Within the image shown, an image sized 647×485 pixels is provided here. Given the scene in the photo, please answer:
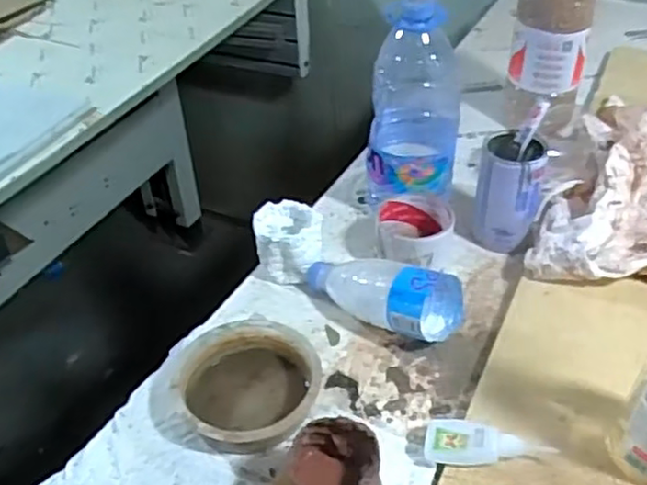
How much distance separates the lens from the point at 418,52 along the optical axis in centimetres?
68.6

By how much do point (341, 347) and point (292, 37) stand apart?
3.447 ft

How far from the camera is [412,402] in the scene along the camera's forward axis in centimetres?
60.4

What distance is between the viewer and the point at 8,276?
1.45 meters

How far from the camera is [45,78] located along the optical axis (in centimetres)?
110.4

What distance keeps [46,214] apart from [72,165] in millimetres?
128

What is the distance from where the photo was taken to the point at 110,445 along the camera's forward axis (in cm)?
57.1

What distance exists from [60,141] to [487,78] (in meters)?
0.65

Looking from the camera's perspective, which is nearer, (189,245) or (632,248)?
(632,248)

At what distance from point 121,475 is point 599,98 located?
0.81 meters

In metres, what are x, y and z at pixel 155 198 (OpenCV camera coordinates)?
(-0.503, -0.131, 1.998)

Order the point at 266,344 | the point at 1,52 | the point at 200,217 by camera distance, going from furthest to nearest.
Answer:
the point at 200,217 > the point at 1,52 > the point at 266,344

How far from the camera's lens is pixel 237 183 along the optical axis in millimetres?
2019

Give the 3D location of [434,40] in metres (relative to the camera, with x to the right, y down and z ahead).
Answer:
(0.111, -0.203, 0.685)

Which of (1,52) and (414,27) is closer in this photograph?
(414,27)

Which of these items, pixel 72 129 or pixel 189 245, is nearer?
pixel 72 129

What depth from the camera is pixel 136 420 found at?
1.943 feet

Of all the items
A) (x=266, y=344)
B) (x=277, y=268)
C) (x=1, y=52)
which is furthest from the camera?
(x=1, y=52)

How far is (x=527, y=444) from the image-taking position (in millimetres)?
525

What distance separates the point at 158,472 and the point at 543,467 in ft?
1.01

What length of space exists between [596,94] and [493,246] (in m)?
0.39

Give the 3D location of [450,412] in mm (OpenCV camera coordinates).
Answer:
(110, 148, 592)

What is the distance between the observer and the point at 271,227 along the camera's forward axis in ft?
2.39
